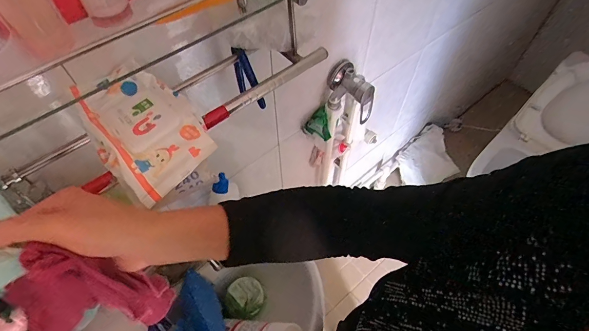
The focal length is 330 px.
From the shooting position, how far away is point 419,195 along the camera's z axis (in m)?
0.355

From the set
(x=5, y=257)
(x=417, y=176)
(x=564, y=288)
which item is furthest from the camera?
(x=417, y=176)

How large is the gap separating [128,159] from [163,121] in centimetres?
6.0

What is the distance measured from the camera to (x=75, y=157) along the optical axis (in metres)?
0.457

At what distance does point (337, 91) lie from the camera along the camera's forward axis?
0.820 meters

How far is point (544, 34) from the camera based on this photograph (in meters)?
1.564

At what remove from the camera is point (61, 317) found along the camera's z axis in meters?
0.263

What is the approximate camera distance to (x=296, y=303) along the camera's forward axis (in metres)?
0.805

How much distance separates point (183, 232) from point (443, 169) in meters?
1.752

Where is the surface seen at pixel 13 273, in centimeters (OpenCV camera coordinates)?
(-21.3, 8.2, 24.8)

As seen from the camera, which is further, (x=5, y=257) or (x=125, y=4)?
(x=125, y=4)

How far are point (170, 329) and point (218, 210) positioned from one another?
42.2 centimetres

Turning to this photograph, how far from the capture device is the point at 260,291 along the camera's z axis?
31.73 inches

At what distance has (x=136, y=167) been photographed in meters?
0.339

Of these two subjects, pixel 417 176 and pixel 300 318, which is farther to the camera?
pixel 417 176

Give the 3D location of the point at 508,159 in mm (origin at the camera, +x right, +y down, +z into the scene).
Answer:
(1085, -32, 1662)

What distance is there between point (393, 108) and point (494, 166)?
743 millimetres

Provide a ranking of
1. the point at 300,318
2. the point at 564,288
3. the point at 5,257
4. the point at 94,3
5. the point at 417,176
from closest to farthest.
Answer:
the point at 564,288 → the point at 5,257 → the point at 94,3 → the point at 300,318 → the point at 417,176

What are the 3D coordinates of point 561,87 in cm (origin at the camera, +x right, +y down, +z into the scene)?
(122.3, -35.7, 150.6)

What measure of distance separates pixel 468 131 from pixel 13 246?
2.544 meters

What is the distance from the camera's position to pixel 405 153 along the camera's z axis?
171.6 cm

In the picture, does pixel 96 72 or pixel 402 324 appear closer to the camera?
pixel 402 324
